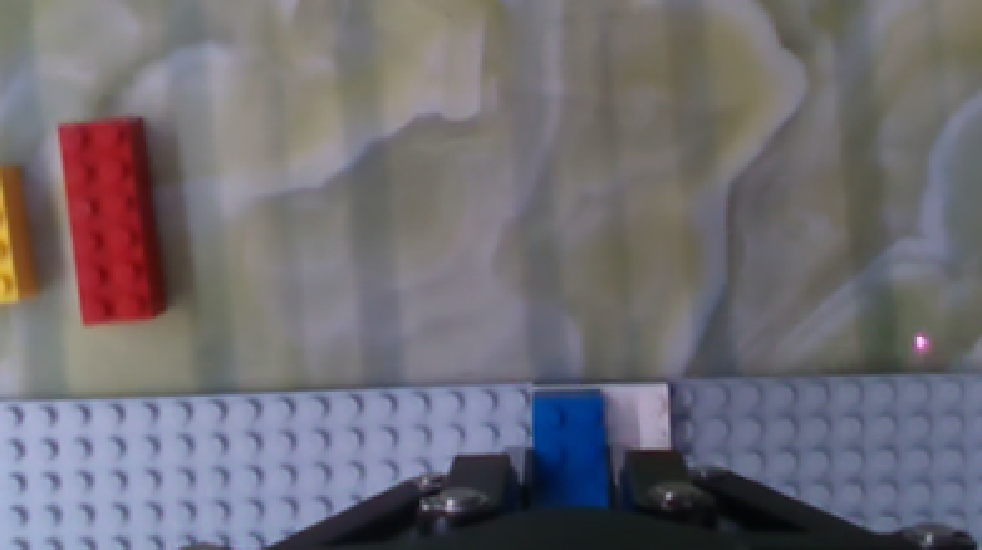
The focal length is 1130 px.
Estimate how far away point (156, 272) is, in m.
0.27
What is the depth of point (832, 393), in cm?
27.2
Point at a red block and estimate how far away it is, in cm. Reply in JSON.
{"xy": [119, 287], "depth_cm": 26.2}
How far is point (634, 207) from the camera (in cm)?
27.3
